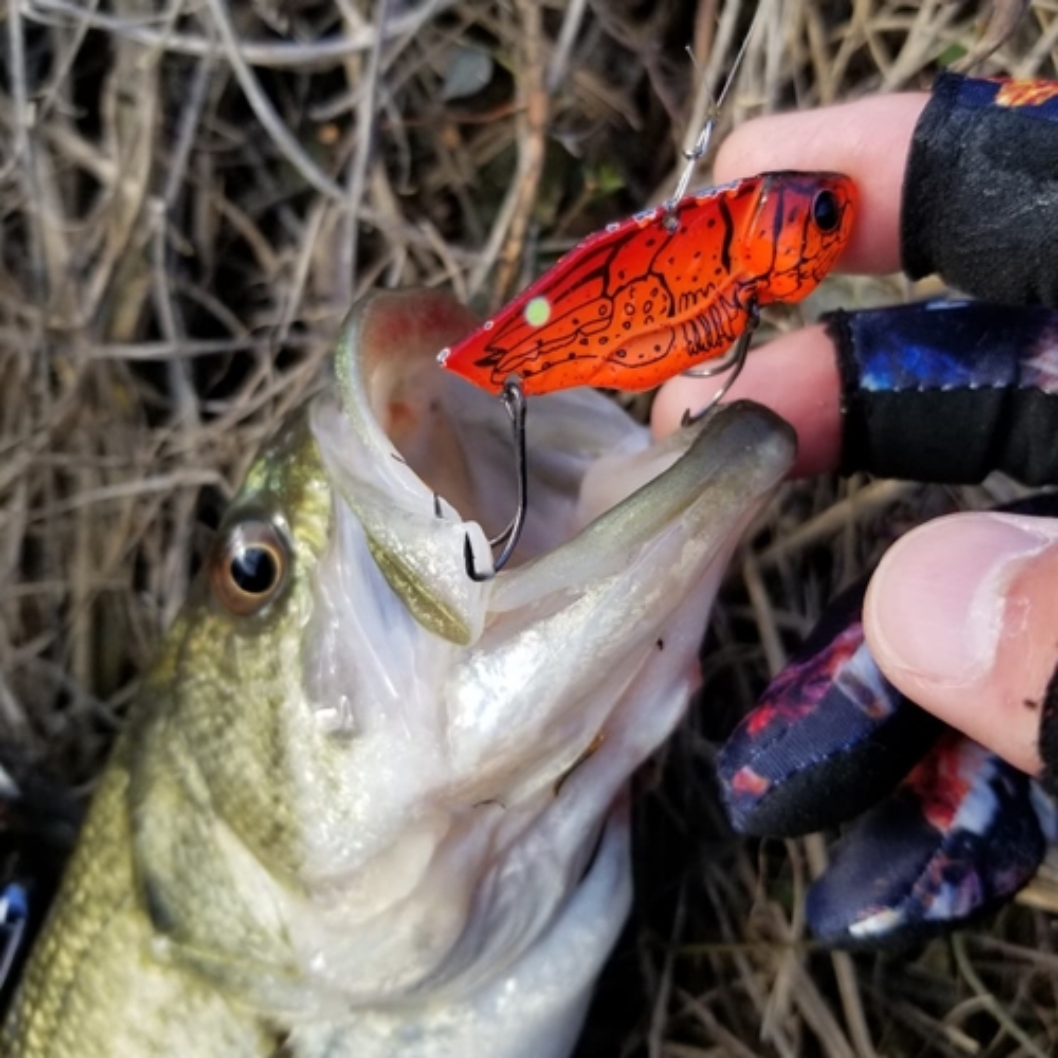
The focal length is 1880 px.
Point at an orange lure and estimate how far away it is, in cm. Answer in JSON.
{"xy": [663, 286], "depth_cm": 23.0}
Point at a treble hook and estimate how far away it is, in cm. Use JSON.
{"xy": [523, 487], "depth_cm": 23.0}
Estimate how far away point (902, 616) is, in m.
0.228
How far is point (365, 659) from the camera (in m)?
0.253
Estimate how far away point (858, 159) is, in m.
0.275
